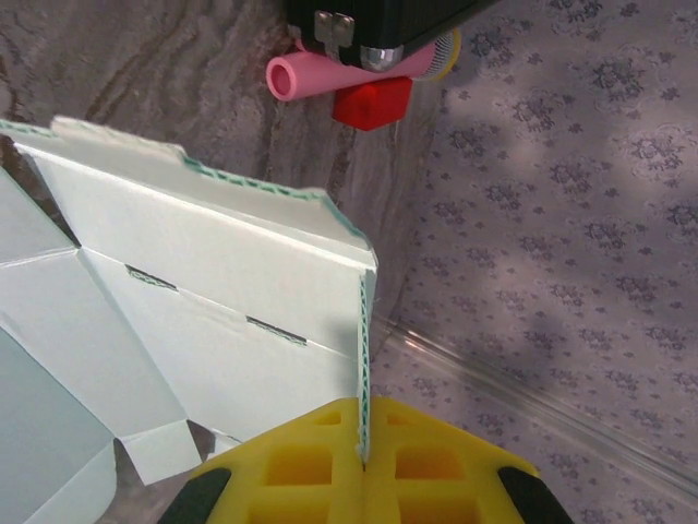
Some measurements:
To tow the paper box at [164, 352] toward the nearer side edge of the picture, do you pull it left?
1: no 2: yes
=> 2
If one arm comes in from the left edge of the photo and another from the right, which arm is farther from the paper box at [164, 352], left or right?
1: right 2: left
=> 1
